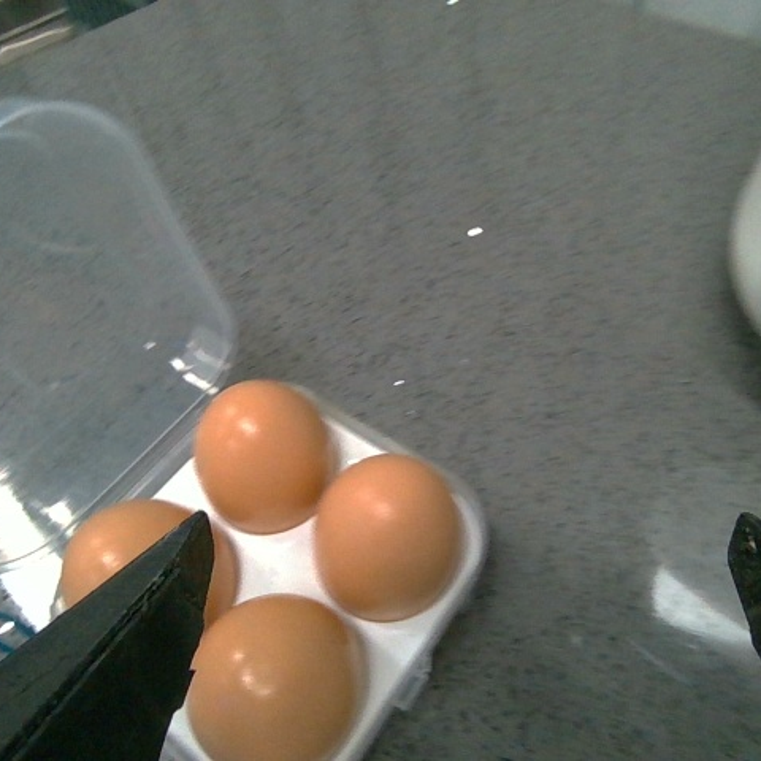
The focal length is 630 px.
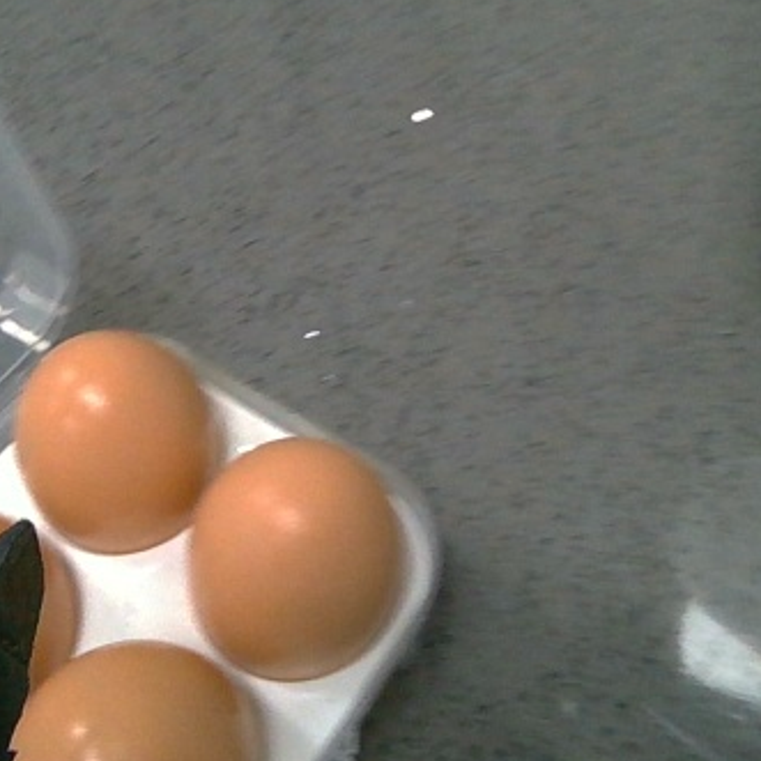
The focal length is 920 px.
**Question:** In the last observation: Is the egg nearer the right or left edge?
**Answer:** Left

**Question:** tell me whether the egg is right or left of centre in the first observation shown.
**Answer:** Left

